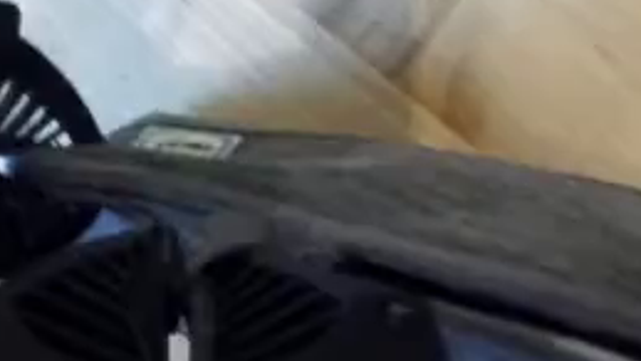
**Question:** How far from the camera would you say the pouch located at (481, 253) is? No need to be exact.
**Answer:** The depth of the pouch located at (481, 253) is 20 cm.

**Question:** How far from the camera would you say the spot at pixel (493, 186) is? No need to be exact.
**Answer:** The depth of the spot at pixel (493, 186) is 22 cm.

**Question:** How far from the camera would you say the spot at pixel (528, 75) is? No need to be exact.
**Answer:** The depth of the spot at pixel (528, 75) is 30 cm.

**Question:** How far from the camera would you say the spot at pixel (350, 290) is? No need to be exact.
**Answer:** The depth of the spot at pixel (350, 290) is 15 cm.

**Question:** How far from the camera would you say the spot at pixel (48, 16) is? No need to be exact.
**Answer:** The depth of the spot at pixel (48, 16) is 38 cm.

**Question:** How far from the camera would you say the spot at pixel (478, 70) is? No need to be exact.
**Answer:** The depth of the spot at pixel (478, 70) is 31 cm.

